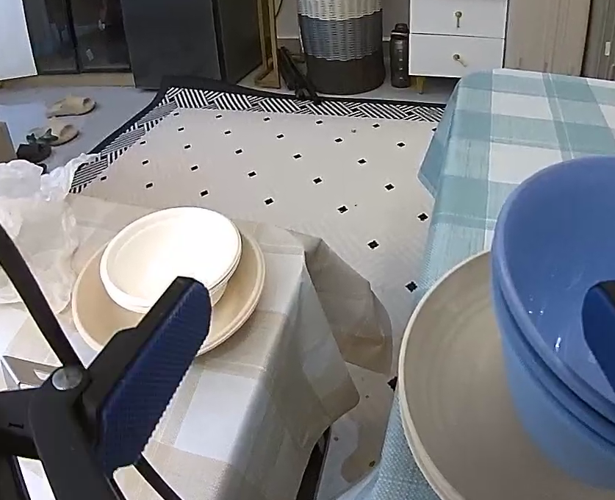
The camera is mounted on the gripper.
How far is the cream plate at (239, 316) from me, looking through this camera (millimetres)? Roughly 428mm.
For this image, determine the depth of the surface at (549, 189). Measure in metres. The surface at (549, 189) sits about 0.191m away.
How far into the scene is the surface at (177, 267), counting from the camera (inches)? That's 19.3in.
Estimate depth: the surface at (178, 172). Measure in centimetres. Roughly 158.1cm from the viewpoint.
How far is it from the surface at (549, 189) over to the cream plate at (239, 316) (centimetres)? They're about 31.1cm apart.
